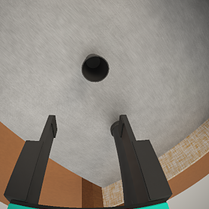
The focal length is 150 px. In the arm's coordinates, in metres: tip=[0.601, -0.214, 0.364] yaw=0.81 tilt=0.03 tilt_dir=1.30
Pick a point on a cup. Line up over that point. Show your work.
Cup: pixel (95, 68)
Going straight down, the gripper lands at: (84, 61)
Gap right in the picture ~ 0.036 m
Gap up in the picture ~ -0.039 m
Picture right, in the arm's axes = (cos(yaw), sin(yaw)) = (cos(0.81), sin(0.81)) = (0.689, 0.724)
Picture up, in the arm's axes = (-sin(yaw), cos(yaw)) = (-0.724, 0.689)
Move = gap right * picture right + gap up * picture up = 0.036 * (0.689, 0.724) + (-0.039) * (-0.724, 0.689) = (0.053, -0.001) m
Target = tip + move = (0.601, -0.214) + (0.053, -0.001) = (0.654, -0.215) m
Length of the move = sqrt(0.053**2 + (-0.001)**2) = 0.053 m
Lined up already (within 0.02 m)? 0.053 >= 0.02, so no
